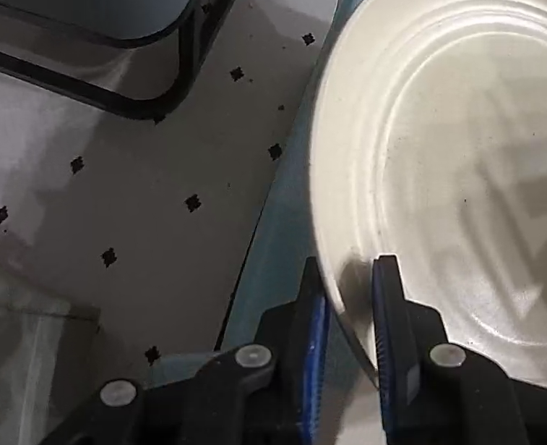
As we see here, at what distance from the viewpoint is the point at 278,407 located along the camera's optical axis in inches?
2.93

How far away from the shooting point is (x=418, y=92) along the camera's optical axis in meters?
0.14

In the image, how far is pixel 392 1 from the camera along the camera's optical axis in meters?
0.12

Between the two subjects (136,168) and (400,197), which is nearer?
(400,197)

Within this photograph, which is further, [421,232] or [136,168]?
[136,168]

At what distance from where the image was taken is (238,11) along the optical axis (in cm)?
72.3

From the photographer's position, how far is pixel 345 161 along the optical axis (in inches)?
5.00

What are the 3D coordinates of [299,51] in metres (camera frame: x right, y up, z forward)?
(0.040, 0.291, 0.723)

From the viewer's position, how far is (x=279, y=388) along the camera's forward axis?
78mm

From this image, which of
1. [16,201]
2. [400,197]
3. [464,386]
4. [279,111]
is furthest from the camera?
[279,111]

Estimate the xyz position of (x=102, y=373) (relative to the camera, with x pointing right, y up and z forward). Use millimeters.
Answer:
(-241, -212, 561)

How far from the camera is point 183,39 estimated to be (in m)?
0.58

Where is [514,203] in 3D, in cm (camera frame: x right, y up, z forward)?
(8.7, 0.5, 14.4)

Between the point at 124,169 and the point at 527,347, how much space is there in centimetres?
59.4

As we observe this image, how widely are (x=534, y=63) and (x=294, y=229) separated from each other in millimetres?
127

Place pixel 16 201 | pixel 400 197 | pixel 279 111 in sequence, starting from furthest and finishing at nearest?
pixel 279 111, pixel 16 201, pixel 400 197

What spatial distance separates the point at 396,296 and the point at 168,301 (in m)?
0.54

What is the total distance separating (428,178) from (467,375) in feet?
0.27

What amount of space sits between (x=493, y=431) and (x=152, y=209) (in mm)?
605

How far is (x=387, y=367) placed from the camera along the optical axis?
7.9 cm

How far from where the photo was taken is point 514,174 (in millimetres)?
145

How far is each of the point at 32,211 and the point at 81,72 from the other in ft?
0.76

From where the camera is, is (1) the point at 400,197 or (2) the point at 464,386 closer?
(2) the point at 464,386
